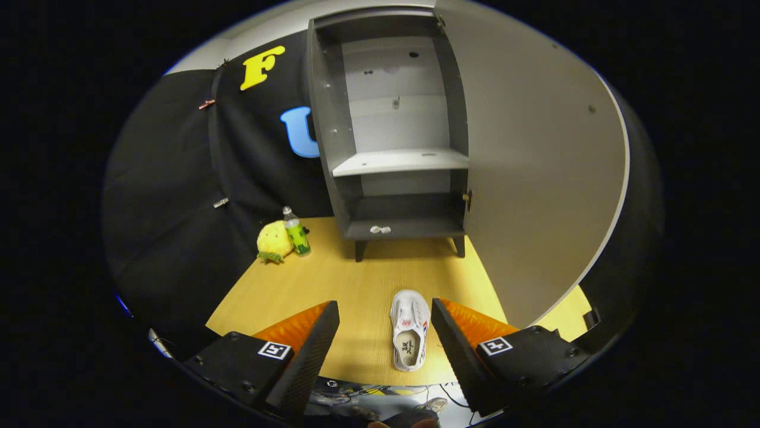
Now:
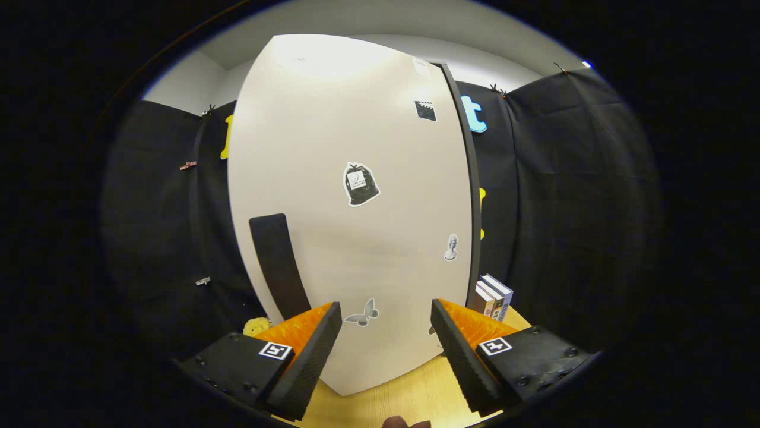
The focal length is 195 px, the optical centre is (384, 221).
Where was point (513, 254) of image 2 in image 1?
hidden
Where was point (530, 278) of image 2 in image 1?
hidden
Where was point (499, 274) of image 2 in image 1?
hidden
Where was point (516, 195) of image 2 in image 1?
hidden
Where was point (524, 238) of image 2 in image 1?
hidden
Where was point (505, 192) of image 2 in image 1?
hidden
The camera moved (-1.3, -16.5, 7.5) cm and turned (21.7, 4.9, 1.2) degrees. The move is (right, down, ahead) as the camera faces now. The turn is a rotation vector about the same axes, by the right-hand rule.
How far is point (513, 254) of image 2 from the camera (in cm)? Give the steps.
In image 1: hidden, so can't triangulate
Depth: about 95.2 cm
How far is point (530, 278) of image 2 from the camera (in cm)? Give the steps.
In image 1: hidden, so can't triangulate
Depth: about 82.8 cm
